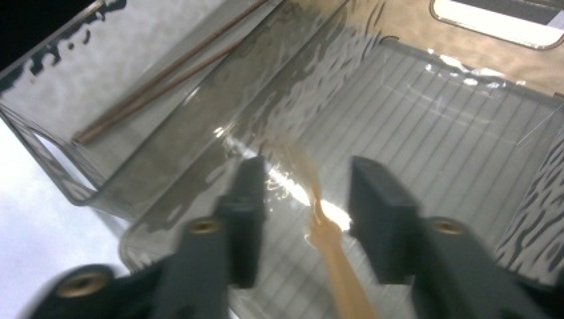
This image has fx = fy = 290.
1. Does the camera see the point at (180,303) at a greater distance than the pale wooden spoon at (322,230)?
no
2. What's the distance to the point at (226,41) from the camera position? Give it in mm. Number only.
296
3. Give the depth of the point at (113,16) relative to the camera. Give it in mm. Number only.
250
